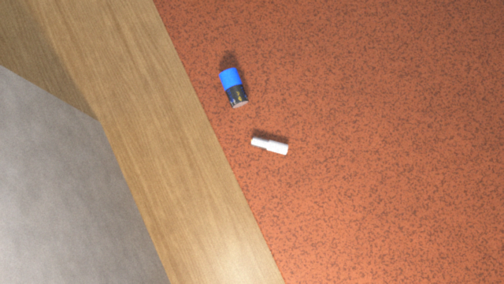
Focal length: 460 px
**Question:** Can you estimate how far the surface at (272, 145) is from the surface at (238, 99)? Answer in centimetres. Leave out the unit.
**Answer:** 7.8

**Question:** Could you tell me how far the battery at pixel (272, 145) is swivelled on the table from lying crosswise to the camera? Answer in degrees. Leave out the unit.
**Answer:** 15

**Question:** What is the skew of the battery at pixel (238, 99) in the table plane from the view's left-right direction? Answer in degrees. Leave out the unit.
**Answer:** 68

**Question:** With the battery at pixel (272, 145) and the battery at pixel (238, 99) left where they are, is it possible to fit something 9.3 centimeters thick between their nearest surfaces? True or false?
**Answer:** false

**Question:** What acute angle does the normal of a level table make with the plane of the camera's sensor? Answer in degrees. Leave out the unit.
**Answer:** 82

